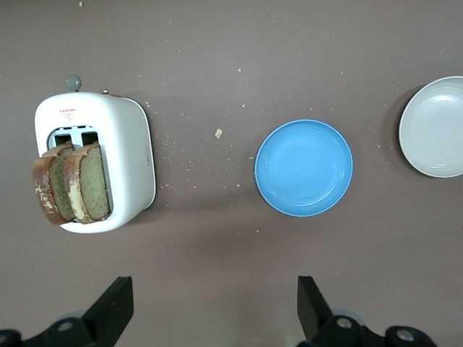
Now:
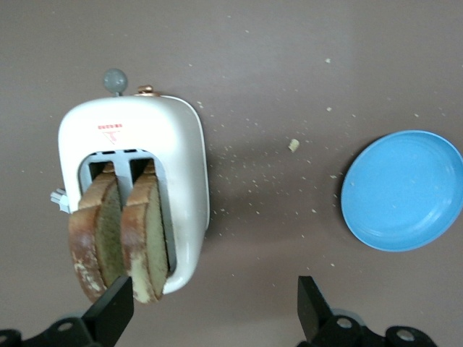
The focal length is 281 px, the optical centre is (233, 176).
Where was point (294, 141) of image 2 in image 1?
[218, 130]
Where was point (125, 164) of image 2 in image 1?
[78, 136]
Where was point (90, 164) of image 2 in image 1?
[56, 137]
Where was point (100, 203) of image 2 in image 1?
[56, 155]
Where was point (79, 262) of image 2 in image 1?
[39, 187]
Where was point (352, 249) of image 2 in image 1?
[272, 217]
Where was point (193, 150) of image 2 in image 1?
[130, 131]
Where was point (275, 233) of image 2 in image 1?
[209, 204]
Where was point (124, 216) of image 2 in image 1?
[67, 159]
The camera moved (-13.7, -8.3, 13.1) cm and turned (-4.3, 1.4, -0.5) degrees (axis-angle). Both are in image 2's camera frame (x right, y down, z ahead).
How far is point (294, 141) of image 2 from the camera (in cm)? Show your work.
Match in image 1: (218, 130)
Lens distortion: small
Without the rotation = (218, 130) rotated by (4.3, -1.4, 0.5) degrees = (211, 108)
Shift in x = 211 - 294 = -83 px
Pixels from centre = 211 - 233 = -22 px
Depth = (focal length * move right - pixels from centre * move ahead) / shift = (281 * (-13.7) - (-22) * 13.1) / (-83) = (-3849.7 - (-288.2)) / (-83) = -3561.5 / (-83) = 42.9 cm
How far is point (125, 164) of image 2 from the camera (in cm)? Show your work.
Match in image 1: (78, 136)
Lens distortion: small
Without the rotation = (78, 136) rotated by (4.3, -1.4, 0.5) degrees = (67, 112)
Shift in x = 67 - 125 = -58 px
Pixels from centre = 67 - 233 = -166 px
Depth = (focal length * move right - pixels from centre * move ahead) / shift = (281 * (-13.7) - (-166) * 13.1) / (-58) = (-3849.7 - (-2174.6)) / (-58) = -1675.1 / (-58) = 28.9 cm
